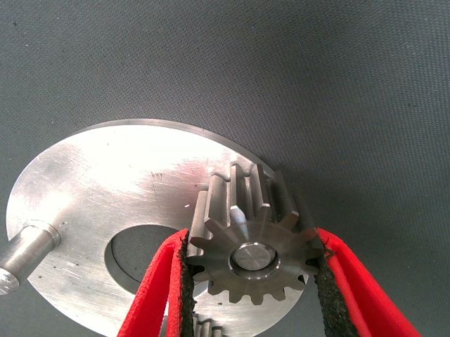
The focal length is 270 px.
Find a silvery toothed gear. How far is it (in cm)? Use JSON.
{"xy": [252, 250], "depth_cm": 8.1}
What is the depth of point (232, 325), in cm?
14.1
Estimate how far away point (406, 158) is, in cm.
9.6
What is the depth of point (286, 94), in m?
0.087
